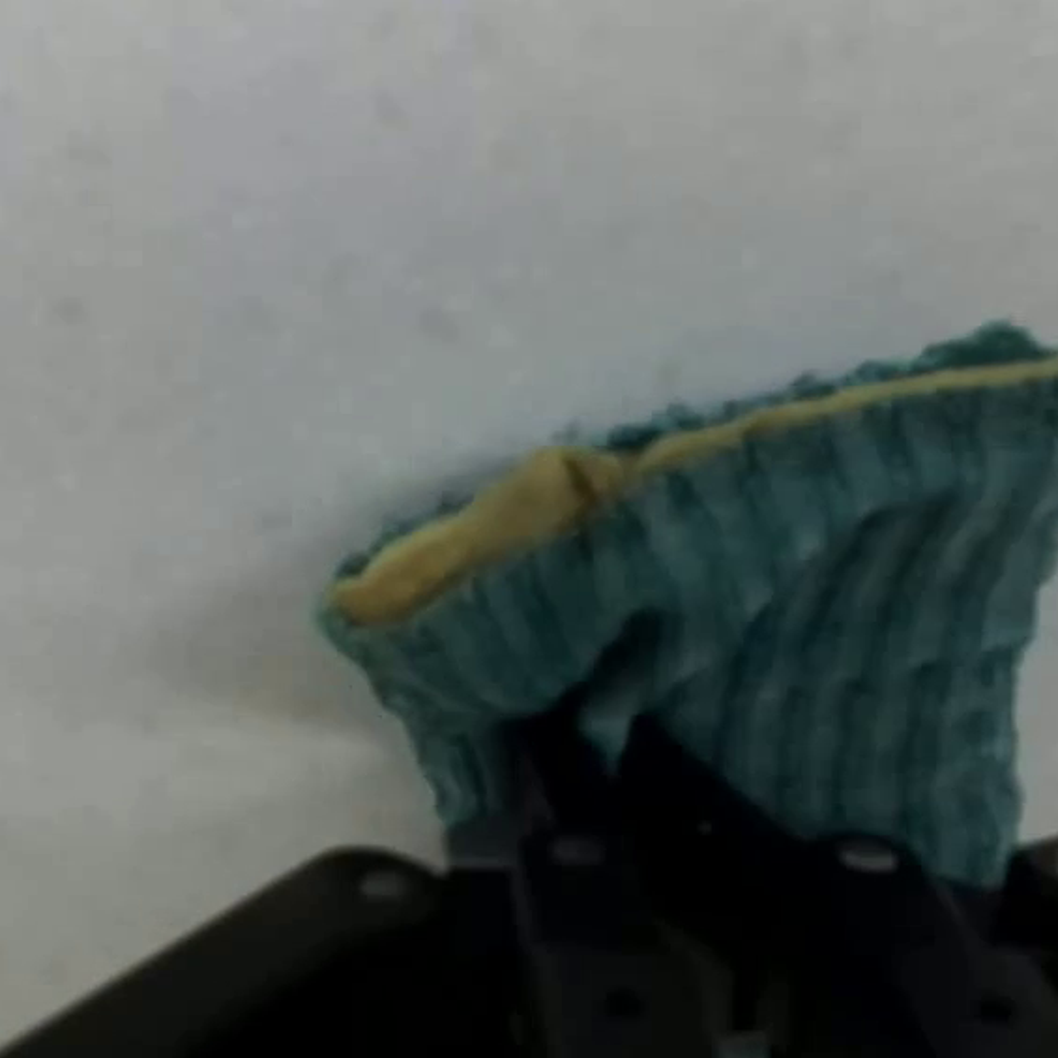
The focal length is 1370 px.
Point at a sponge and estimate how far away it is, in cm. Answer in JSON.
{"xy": [839, 622], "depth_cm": 14.5}
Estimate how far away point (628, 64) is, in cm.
13.5
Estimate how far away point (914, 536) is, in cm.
14.1
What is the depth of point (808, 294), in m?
0.147
